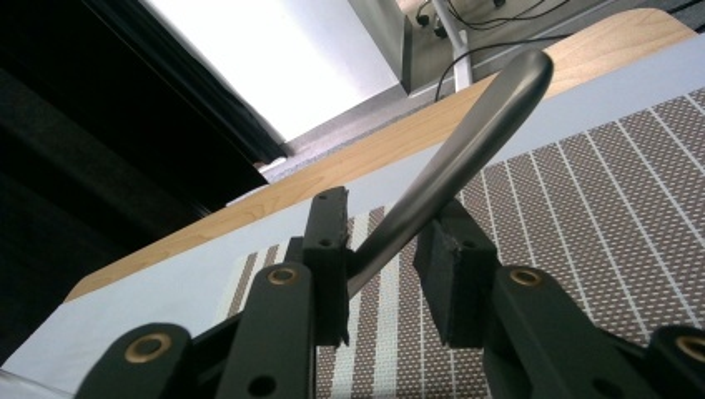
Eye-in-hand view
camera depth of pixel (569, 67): 24 cm
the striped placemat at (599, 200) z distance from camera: 15 cm
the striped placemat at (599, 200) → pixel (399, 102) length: 156 cm
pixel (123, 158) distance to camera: 138 cm
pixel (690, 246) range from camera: 12 cm
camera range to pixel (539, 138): 19 cm
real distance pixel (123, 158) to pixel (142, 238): 32 cm
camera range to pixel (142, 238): 140 cm
